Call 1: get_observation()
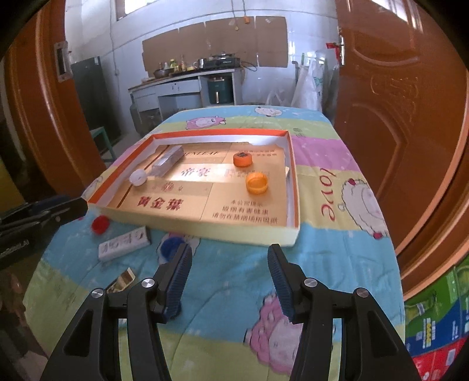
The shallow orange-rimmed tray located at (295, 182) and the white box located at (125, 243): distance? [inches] 9
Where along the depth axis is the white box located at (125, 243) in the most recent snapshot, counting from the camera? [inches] 7
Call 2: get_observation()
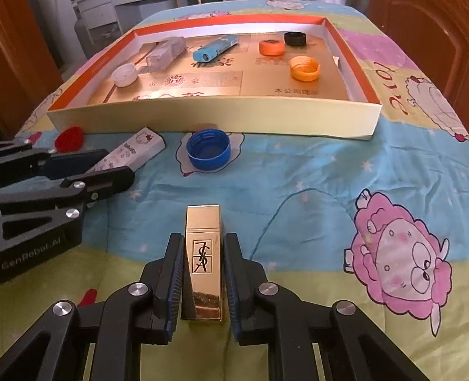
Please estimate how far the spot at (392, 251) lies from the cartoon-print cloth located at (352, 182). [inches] 2
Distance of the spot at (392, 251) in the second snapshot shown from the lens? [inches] 5
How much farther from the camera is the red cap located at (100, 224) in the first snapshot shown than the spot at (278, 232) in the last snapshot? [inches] 3
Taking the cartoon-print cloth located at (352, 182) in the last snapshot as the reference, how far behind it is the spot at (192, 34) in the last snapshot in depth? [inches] 7
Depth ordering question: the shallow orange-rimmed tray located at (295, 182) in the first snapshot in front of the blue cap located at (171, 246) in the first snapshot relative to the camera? No.
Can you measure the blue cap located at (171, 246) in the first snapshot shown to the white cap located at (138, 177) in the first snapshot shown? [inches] 6
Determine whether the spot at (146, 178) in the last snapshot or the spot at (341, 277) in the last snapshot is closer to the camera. spot at (341, 277) in the last snapshot
